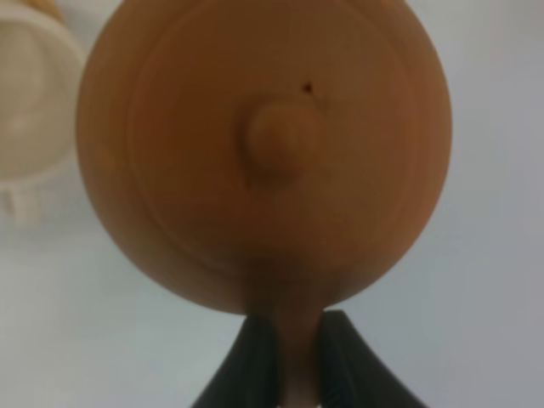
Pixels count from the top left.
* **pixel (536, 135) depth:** 28.2 cm
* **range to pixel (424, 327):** 33.7 cm
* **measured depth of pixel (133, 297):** 27.8 cm
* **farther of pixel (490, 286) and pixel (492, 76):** pixel (490, 286)
